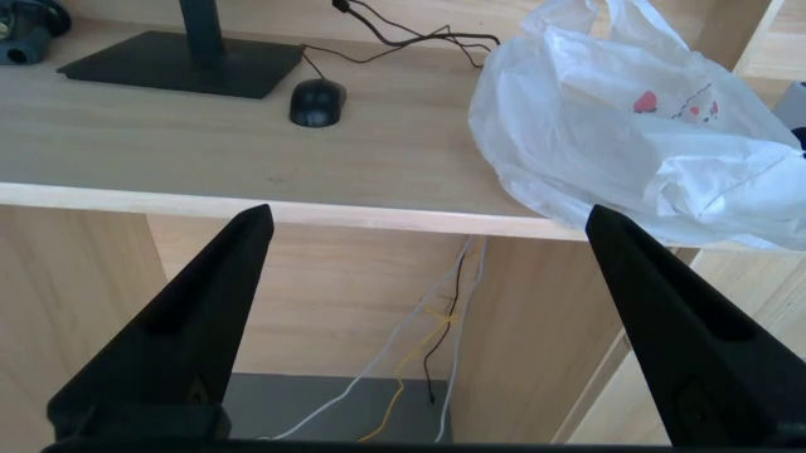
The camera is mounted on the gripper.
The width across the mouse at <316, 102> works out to 5.1 centimetres.
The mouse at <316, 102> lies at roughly 39.2 centimetres from the camera.
